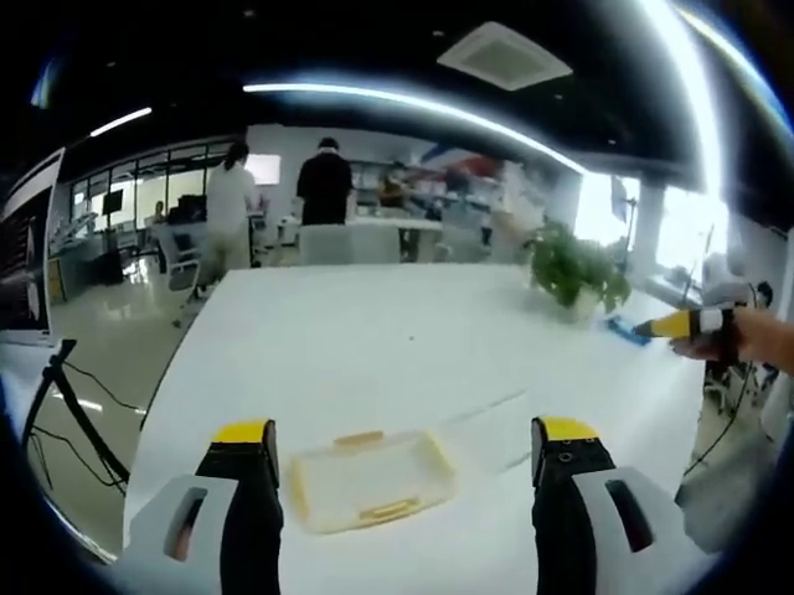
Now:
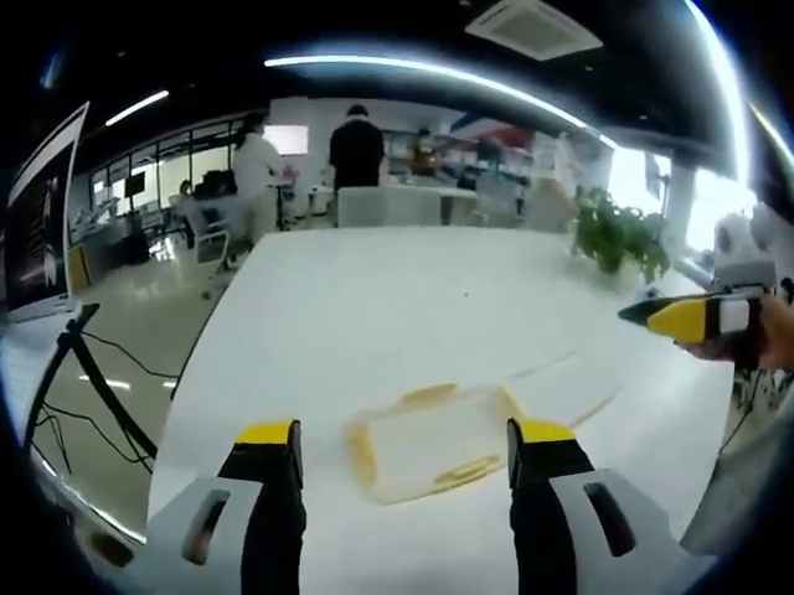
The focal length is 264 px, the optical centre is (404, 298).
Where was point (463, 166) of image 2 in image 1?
[432, 197]
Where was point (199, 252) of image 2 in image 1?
[171, 279]
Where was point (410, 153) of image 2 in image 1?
[380, 184]
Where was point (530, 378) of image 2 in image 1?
[465, 422]
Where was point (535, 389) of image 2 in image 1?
[469, 433]
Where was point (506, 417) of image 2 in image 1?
[436, 460]
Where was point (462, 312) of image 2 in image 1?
[405, 356]
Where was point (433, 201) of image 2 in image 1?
[393, 238]
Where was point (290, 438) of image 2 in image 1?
on the gripper
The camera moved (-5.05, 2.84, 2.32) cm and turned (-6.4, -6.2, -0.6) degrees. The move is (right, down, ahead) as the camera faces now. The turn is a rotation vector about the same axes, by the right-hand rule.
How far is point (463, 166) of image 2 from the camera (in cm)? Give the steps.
Same point in image 1: (432, 197)
Lens distortion: too large to triangulate
Depth ~ 406.0 cm
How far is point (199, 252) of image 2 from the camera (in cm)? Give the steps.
Same point in image 1: (171, 279)
Lens distortion: too large to triangulate
Depth ~ 151.7 cm
